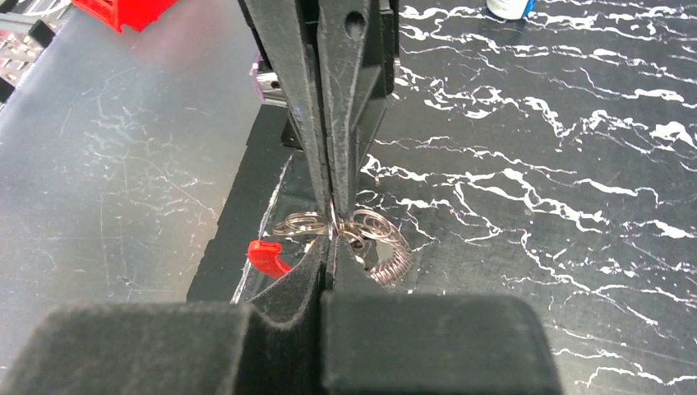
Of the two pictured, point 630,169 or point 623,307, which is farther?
point 630,169

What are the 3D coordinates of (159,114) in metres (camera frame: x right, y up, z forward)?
(-0.254, 0.116, 0.475)

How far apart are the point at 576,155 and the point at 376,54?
34.4 cm

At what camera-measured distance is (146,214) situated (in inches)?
16.38

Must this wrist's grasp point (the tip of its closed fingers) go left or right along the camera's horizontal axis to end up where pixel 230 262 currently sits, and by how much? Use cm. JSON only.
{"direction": "left", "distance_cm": 12.0}

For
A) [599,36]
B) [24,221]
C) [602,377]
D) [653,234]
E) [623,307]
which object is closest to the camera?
[602,377]

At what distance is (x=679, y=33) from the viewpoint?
46.0cm

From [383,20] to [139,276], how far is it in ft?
1.220

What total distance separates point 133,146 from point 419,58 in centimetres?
39.3

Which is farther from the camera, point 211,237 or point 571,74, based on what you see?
point 571,74

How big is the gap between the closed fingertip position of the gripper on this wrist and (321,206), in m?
0.016

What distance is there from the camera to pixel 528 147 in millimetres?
412

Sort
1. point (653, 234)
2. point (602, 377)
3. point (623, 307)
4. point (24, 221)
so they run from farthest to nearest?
1. point (24, 221)
2. point (653, 234)
3. point (623, 307)
4. point (602, 377)

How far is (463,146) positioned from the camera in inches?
16.50

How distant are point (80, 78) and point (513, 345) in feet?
2.168

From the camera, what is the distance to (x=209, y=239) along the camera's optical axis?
39.6 cm

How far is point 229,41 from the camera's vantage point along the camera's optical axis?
1.696 feet

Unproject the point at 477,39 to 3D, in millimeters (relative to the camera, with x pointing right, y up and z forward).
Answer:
(174, 219, 481)

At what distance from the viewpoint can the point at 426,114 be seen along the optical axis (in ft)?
1.445

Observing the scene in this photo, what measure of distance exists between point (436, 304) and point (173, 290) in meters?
0.405

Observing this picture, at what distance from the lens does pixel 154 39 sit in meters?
0.532

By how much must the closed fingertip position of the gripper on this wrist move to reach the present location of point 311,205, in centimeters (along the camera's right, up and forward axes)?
(-3.4, 1.3, 25.7)

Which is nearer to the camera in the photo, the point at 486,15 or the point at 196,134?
the point at 196,134

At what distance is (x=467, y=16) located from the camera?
1.642 feet

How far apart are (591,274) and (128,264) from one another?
489 millimetres

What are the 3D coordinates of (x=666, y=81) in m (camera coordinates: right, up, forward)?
(0.390, 0.147, 0.433)

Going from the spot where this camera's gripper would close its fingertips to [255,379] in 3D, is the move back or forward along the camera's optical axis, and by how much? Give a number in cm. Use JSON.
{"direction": "back", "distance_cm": 10.5}
